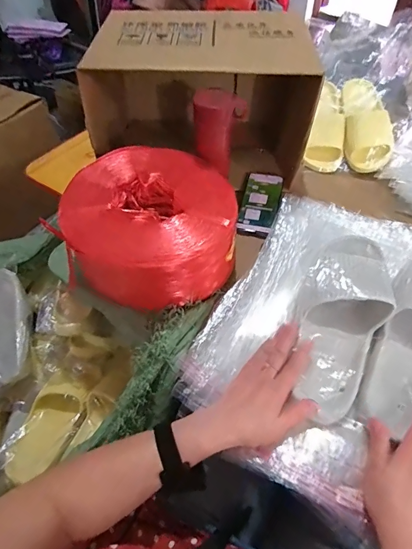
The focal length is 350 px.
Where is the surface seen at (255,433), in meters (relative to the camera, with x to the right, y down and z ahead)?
(0.060, 0.194, 0.426)

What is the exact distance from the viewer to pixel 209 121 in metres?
0.580

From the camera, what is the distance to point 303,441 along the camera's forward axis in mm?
440

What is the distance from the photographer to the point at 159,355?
516mm

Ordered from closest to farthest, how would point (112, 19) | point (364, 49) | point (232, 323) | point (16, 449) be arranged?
point (232, 323) < point (16, 449) < point (112, 19) < point (364, 49)

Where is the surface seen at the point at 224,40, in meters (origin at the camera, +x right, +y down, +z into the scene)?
(0.033, -0.430, 0.642)

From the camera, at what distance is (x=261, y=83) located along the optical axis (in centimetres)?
84.6

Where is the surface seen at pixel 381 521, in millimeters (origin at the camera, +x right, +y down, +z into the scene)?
(186, 262, 370)

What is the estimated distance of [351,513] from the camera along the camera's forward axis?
39.6 centimetres

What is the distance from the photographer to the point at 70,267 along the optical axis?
59.7 centimetres

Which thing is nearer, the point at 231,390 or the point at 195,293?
the point at 231,390

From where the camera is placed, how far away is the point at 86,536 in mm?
361

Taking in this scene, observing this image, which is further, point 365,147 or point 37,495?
point 365,147

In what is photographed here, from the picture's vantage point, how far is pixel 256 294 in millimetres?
554

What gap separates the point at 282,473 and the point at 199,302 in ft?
0.854

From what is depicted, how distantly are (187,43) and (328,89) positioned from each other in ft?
1.318

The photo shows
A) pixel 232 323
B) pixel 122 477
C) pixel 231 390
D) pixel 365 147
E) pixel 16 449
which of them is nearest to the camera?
pixel 122 477

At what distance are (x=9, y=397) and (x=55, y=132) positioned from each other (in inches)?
50.59

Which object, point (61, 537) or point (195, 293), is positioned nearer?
point (61, 537)

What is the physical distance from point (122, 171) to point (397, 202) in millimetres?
548

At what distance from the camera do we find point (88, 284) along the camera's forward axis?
25.23 inches

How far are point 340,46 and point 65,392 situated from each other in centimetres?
122.2

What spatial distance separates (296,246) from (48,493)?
1.537ft
